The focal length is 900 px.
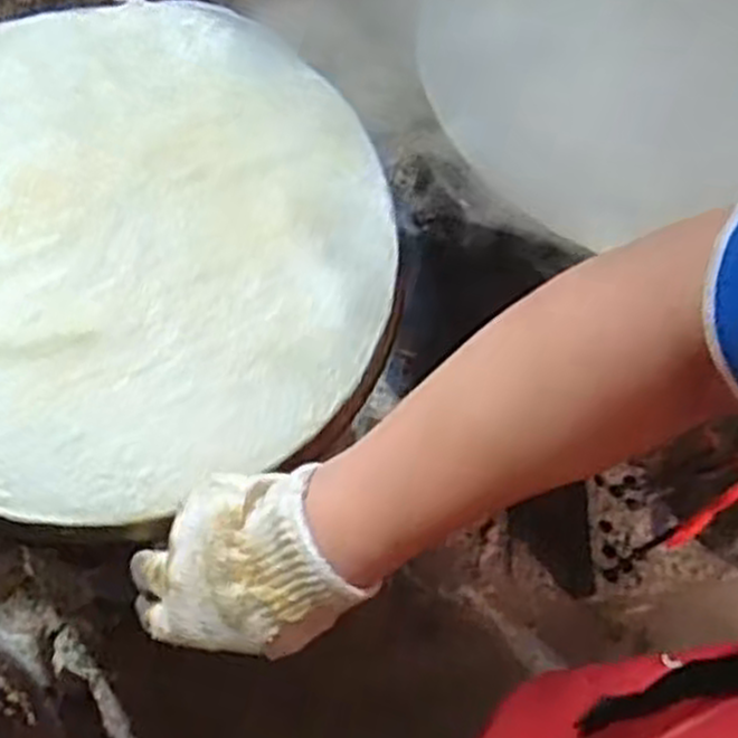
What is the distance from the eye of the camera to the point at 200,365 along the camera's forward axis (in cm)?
54.9

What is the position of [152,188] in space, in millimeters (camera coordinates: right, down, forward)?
(-148, -123, 587)

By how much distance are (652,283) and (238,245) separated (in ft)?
0.961

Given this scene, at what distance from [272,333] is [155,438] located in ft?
0.319

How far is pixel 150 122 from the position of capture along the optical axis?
61.2cm

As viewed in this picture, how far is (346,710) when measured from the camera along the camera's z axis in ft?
4.341

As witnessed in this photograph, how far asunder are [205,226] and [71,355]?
0.121 meters

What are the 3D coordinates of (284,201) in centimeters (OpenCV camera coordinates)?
(-5.9, -11.4, 60.0)

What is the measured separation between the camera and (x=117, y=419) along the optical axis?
0.531 m

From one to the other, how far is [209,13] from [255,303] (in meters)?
0.244

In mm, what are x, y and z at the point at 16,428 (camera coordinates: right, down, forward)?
(-213, 36, 523)

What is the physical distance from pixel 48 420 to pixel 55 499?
47 millimetres

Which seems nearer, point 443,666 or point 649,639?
point 443,666

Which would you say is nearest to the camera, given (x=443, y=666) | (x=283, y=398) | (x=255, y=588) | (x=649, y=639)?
(x=255, y=588)

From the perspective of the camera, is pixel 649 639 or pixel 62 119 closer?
pixel 62 119

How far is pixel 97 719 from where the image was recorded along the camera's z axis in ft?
4.179

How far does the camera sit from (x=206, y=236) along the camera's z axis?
0.577m

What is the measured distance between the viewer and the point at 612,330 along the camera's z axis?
0.364 metres

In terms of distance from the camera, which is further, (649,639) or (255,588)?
(649,639)

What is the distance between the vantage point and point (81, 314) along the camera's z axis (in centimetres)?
55.1

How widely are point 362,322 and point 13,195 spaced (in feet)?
0.819

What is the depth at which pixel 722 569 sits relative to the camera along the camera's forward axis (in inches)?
58.14

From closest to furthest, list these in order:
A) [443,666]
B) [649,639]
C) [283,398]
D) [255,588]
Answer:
[255,588] → [283,398] → [443,666] → [649,639]
